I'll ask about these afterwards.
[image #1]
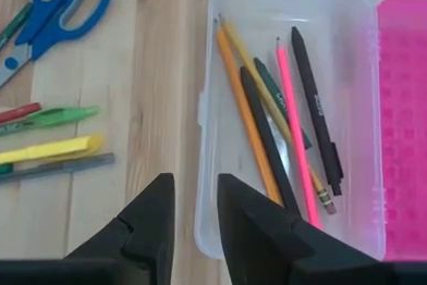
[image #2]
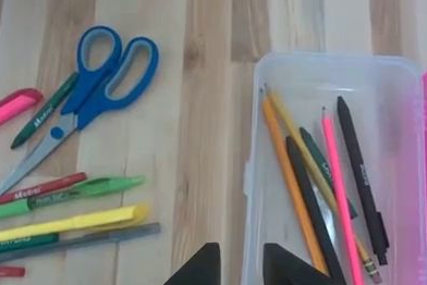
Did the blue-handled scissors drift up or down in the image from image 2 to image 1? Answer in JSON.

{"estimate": "up"}

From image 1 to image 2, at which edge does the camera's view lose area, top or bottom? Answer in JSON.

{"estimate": "bottom"}

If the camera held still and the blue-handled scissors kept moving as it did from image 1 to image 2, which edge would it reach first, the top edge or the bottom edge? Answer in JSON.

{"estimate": "the bottom edge"}

